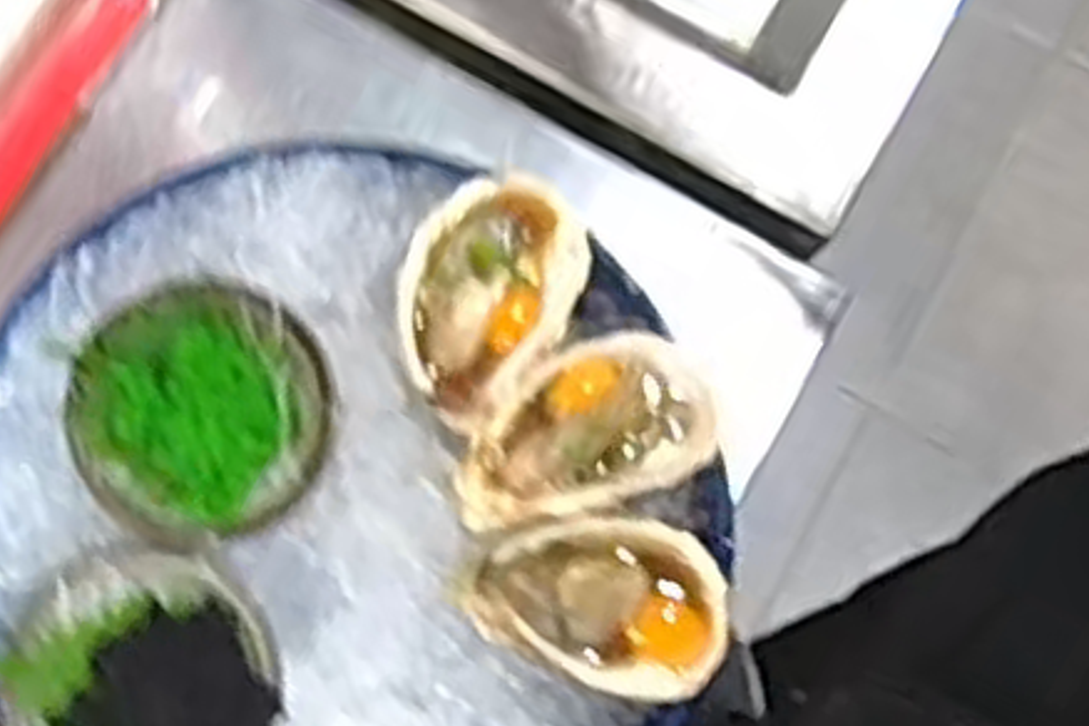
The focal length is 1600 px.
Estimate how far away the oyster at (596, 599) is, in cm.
49.4
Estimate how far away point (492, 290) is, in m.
0.501
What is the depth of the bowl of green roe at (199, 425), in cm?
49.1
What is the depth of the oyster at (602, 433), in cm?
50.4
